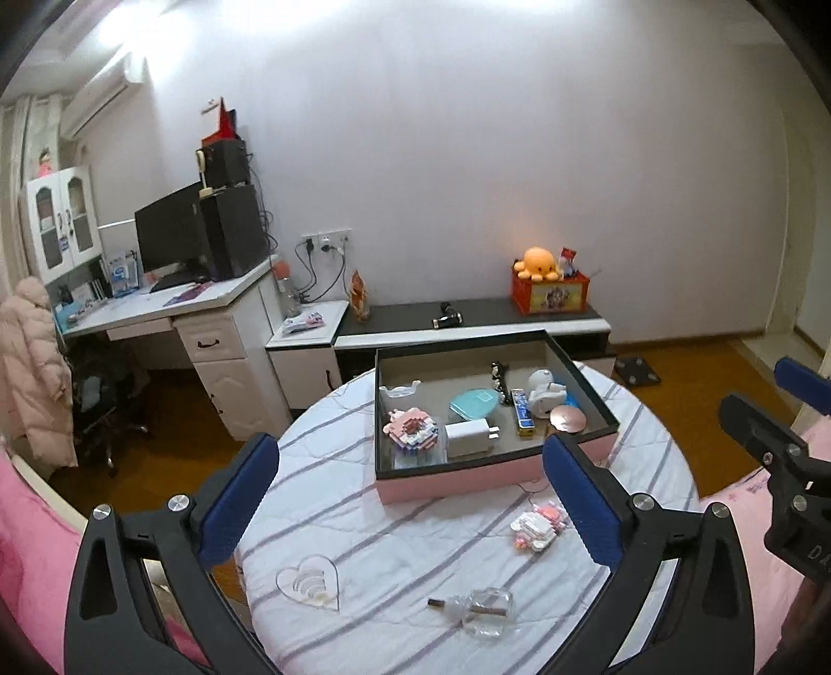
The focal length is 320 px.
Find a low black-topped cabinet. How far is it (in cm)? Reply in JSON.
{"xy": [487, 314], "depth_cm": 137.5}
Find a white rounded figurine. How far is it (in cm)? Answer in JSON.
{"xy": [545, 392], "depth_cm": 38.0}
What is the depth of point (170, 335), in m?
1.723
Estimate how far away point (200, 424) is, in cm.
146.6
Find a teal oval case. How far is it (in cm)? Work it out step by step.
Pixel: (473, 406)
Endpoints: (449, 405), (500, 403)
Span in pixels = √((500 − 449)² + (405 − 403)²) = 51 px
True span ≈ 6.6 cm
Depth = focal length × true span / span in pixels = 320 × 6.6 / 51 = 41.4 cm
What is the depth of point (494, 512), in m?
0.297
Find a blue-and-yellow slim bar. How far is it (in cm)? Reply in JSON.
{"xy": [521, 413], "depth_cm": 39.6}
